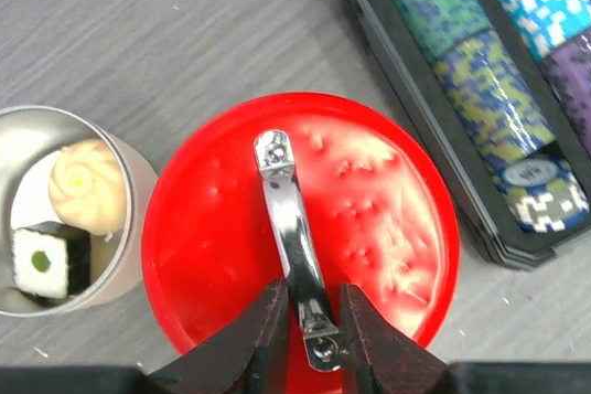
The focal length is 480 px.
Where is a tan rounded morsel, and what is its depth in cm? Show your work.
Pixel: (85, 183)
Opposite edges: (87, 140), (87, 231)
Size in pixels = 231 - 140 = 91 px
True size ≈ 5.4 cm
Depth = focal length · true size / size in pixels = 480 · 5.4 / 91 = 28.5 cm
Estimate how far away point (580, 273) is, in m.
0.303
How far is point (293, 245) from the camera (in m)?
0.139
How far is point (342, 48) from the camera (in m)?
0.319
